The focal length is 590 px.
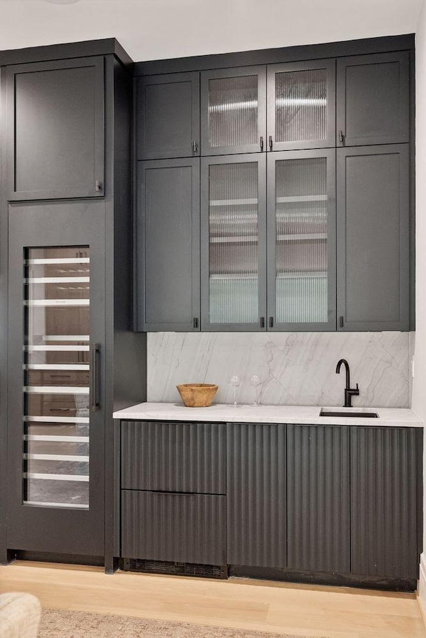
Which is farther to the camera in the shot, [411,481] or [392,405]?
[392,405]

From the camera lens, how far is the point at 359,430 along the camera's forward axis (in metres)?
3.02

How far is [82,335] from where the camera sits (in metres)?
3.34

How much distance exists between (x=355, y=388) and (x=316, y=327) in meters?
0.51

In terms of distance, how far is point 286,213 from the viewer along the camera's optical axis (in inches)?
134

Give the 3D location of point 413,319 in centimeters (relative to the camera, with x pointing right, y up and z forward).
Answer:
(109, 0, 323)

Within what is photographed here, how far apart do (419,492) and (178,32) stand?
8.92 ft

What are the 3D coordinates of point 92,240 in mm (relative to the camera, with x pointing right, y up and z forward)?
(-673, 442, 3320)

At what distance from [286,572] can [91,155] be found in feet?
8.26

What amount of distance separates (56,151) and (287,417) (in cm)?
196

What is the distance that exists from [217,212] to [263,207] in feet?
0.90

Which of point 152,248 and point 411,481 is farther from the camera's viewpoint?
point 152,248

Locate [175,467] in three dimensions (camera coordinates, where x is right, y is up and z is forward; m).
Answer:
(-0.20, -0.81, 3.22)

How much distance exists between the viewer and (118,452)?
3277mm

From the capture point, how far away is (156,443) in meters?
3.25

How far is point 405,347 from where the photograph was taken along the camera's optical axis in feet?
11.6

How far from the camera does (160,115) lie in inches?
140

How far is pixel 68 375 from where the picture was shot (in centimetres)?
336

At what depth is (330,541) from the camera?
3051 millimetres

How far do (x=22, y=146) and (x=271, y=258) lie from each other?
1.57m
